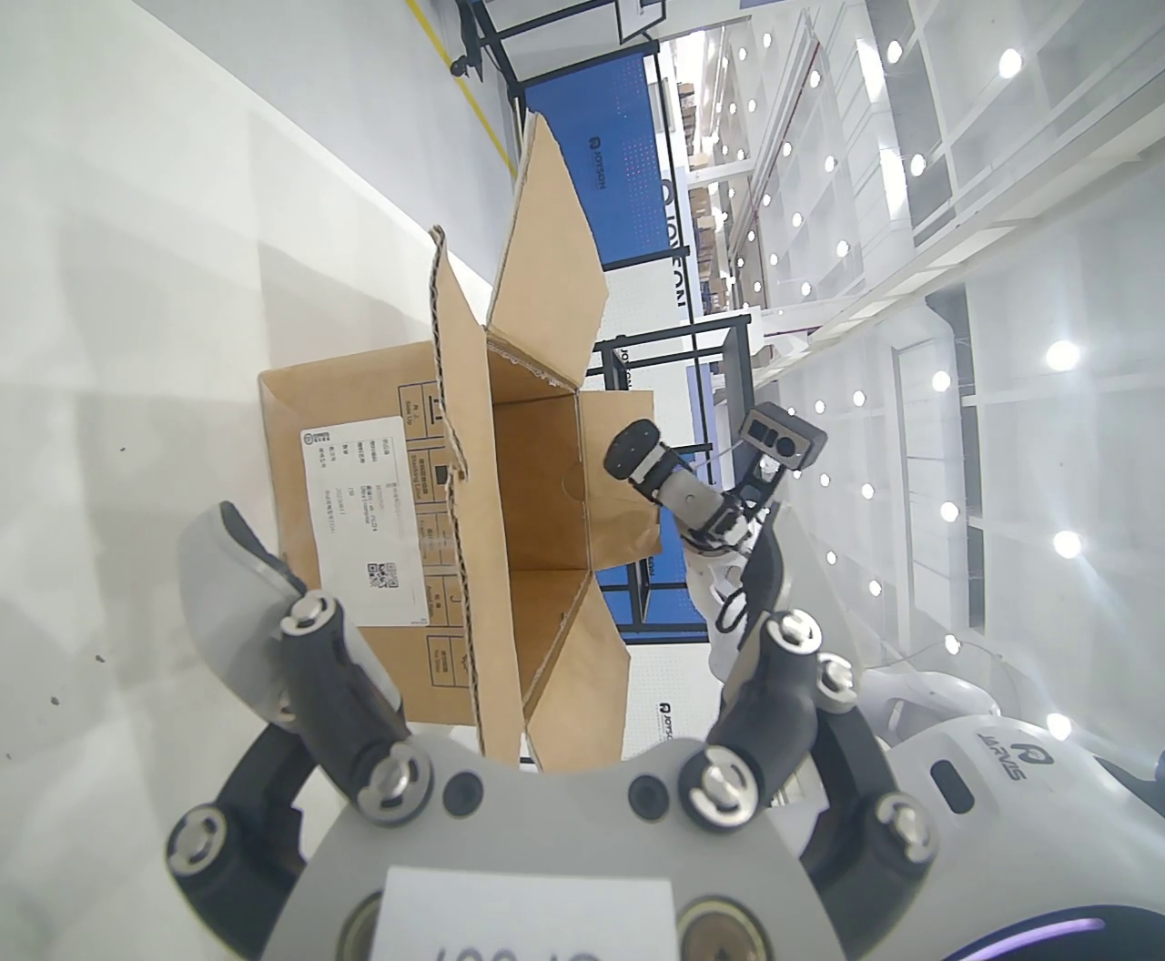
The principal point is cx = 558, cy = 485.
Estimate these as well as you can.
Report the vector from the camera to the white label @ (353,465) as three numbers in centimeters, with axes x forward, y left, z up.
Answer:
(26.4, 12.4, 1.4)
